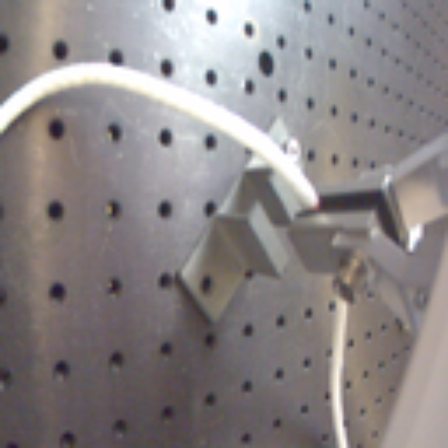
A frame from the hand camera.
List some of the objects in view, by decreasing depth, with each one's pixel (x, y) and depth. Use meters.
- gray metal bracket: [243, 239], 0.176 m
- metal perforated panel: [106, 194], 0.152 m

